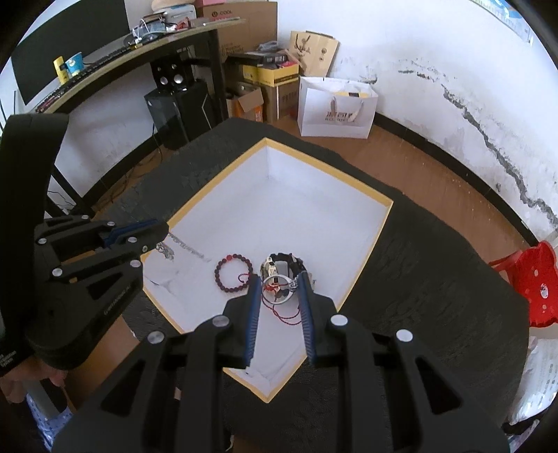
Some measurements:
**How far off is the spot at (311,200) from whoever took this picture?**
approx. 16 inches

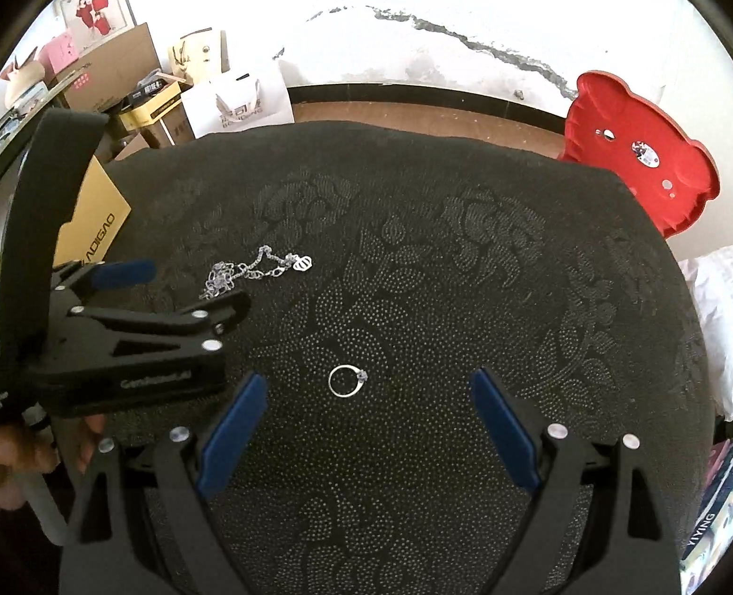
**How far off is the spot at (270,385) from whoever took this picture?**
approx. 6 inches

